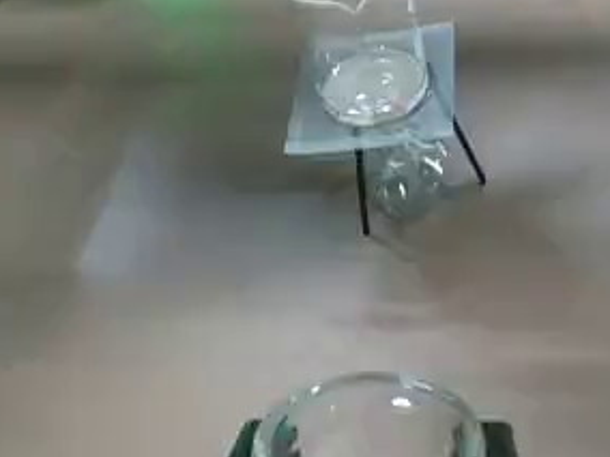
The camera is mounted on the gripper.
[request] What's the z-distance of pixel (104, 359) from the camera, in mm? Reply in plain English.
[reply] Pixel (104, 359) has a depth from the camera of 720 mm.
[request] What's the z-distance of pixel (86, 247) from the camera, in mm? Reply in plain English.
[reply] Pixel (86, 247) has a depth from the camera of 798 mm.
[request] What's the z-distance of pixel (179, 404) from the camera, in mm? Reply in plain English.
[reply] Pixel (179, 404) has a depth from the camera of 675 mm.
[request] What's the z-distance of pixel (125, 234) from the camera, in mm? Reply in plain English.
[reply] Pixel (125, 234) has a depth from the camera of 796 mm.
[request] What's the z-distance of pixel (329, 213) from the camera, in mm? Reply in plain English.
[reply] Pixel (329, 213) has a depth from the camera of 741 mm.
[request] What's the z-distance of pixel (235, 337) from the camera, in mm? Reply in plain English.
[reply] Pixel (235, 337) has a depth from the camera of 695 mm.
